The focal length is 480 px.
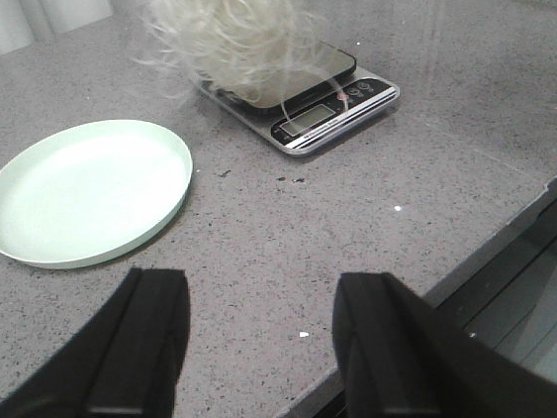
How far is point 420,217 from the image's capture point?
39.3 cm

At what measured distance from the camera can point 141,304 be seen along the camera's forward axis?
96mm

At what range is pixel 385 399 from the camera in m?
0.079

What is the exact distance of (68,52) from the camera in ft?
2.162

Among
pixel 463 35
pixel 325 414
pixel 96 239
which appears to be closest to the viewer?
pixel 325 414

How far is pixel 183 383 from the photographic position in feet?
1.012

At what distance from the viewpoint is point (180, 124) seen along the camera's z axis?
0.511 meters

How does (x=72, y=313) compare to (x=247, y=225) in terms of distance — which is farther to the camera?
(x=247, y=225)

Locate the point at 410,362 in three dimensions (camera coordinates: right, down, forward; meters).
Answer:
(0.023, 0.026, 0.086)

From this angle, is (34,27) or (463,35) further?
(34,27)

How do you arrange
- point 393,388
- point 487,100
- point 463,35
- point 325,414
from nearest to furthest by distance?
point 393,388
point 325,414
point 487,100
point 463,35

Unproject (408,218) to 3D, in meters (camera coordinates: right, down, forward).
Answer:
(0.104, 0.007, 0.393)

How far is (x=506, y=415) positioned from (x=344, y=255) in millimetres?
307

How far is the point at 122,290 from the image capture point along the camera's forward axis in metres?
0.100

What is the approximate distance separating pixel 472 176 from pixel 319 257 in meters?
0.157

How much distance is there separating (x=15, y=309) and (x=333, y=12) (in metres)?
0.548

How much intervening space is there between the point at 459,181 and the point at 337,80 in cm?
16.2

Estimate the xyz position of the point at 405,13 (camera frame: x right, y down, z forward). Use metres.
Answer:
(0.172, -0.265, 0.658)

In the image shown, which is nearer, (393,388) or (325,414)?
(393,388)

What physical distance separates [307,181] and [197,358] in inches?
7.19

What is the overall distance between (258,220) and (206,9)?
17.0cm

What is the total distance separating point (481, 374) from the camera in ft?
0.244

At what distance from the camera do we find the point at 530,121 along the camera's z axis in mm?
469
